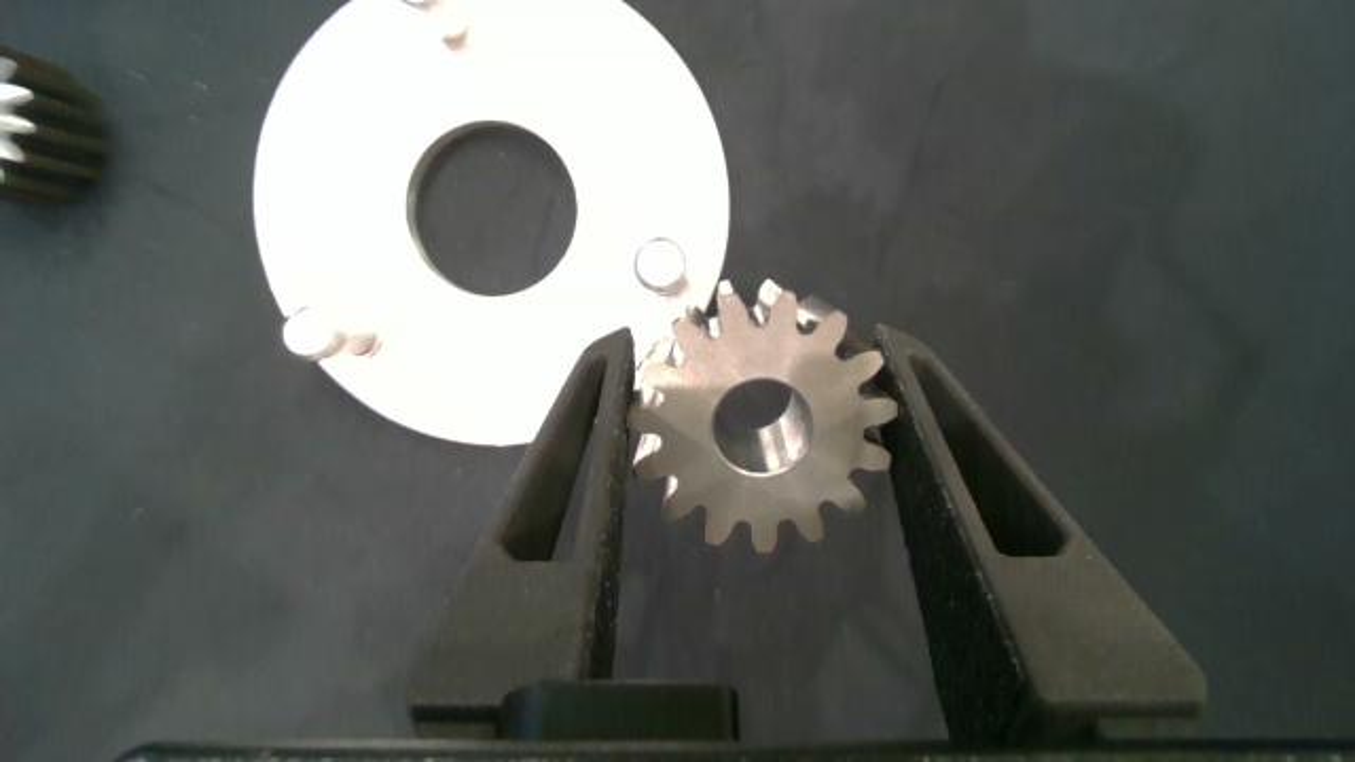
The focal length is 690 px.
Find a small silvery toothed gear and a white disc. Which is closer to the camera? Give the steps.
Small silvery toothed gear: pixel (735, 447), depth ~ 11.1 cm
White disc: pixel (562, 66), depth ~ 19.5 cm
Depths: 11.1 < 19.5
Closer: small silvery toothed gear
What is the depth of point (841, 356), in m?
0.105
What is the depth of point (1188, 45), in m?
0.197
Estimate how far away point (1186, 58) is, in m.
0.197
